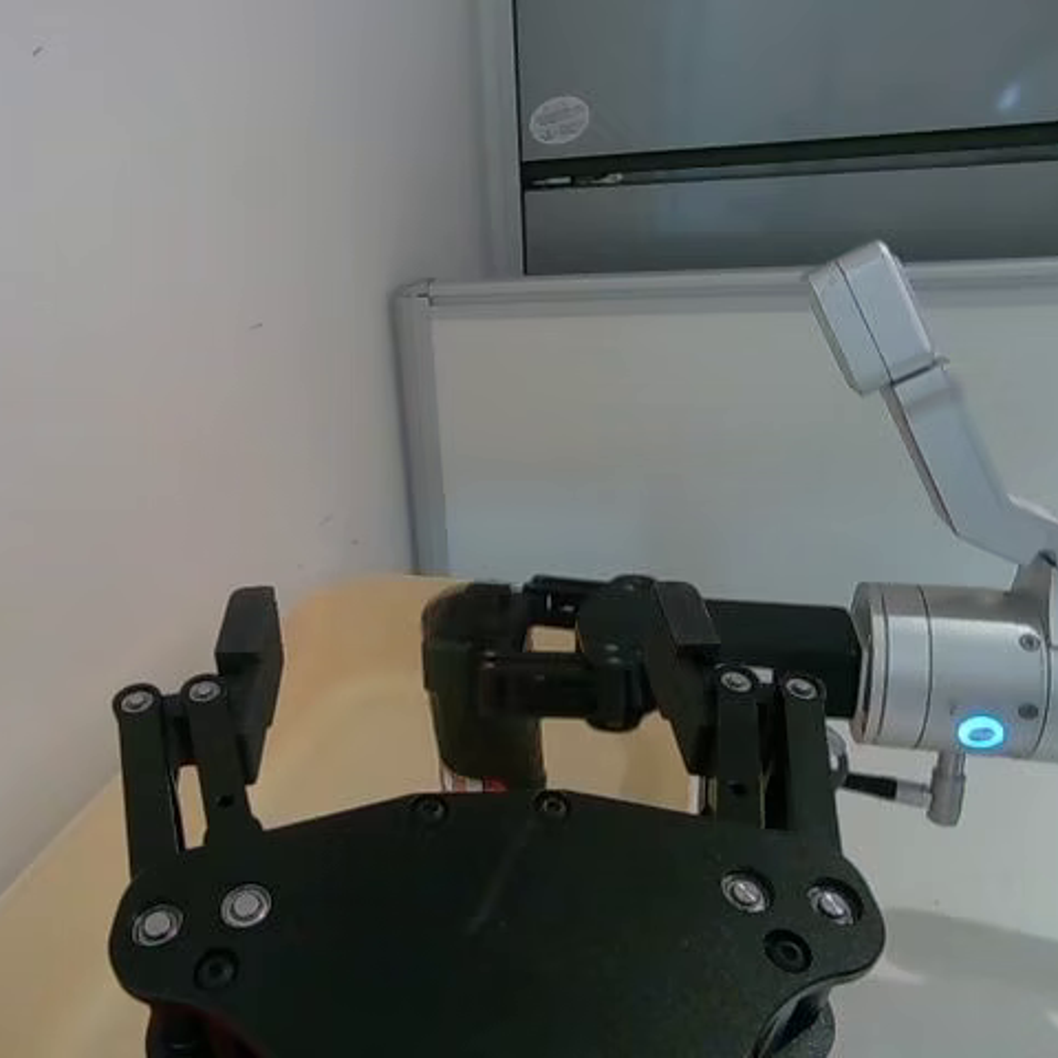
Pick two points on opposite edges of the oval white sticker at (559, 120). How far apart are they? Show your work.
Actual size ~ 7.9 cm
Endpoints: (530, 120), (589, 120)
Size in pixels = 589 - 530 = 59 px
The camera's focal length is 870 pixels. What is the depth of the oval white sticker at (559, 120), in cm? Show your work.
Depth = focal length * actual size / size in pixels = 870 * 7.9 / 59 = 116.5 cm
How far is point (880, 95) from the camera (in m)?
1.046
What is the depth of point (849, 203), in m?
1.092
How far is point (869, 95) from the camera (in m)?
1.049
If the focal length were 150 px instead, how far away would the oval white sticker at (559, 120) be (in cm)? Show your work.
Depth = focal length * actual size / size in pixels = 150 * 7.9 / 59 = 20.1 cm
